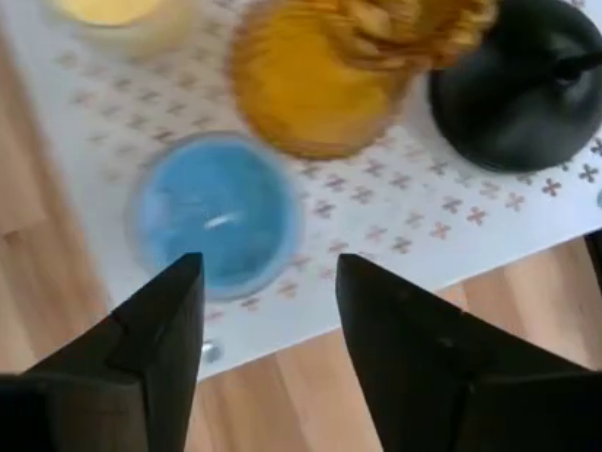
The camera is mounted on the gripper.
Q: Could you estimate how far the amber ribbed holder at (x=356, y=35) is from the camera?
[A] 5.1 cm [B] 10.3 cm
A: [B]
Q: Could you tell me how far to the left or right the amber ribbed holder at (x=356, y=35) is from the fingers?
A: right by 1.6 cm
